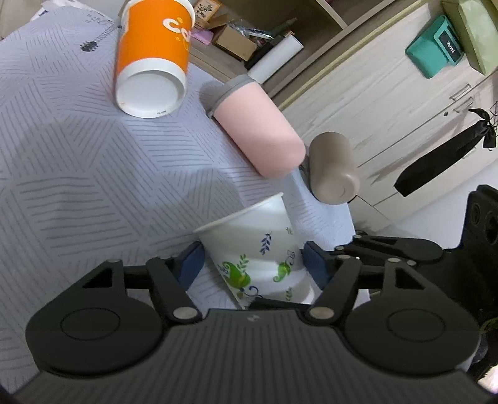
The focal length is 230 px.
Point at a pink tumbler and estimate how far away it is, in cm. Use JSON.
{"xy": [246, 112], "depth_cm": 22.7}
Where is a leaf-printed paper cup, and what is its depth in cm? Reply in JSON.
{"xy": [253, 246], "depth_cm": 13.2}
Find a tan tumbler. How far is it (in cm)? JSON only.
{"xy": [334, 180], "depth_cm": 30.7}
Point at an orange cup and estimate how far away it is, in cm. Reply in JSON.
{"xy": [154, 44], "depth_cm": 14.5}
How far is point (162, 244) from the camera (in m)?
0.15
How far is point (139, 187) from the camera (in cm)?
15.5
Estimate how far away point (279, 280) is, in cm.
13.7
